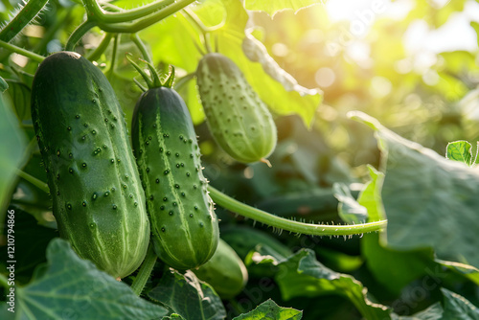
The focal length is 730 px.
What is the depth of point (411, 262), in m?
0.615
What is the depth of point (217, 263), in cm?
49.2
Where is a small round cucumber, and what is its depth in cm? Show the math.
Pixel: (235, 110)
Opposite edges: (205, 55), (261, 159)
Apparent size = √((261 − 205)² + (159 − 55)²) = 118 px
True size ≈ 7.9 cm
Depth = focal length × true size ÷ apparent size = 730 × 7.9 ÷ 118 = 48.9 cm
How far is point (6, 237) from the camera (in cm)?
45.8
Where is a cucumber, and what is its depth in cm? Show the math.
Pixel: (89, 163)
Opposite edges: (57, 54), (122, 276)
Apparent size = √((122 − 57)² + (276 − 54)²) = 231 px
True size ≈ 12.2 cm
Depth = focal length × true size ÷ apparent size = 730 × 12.2 ÷ 231 = 38.6 cm
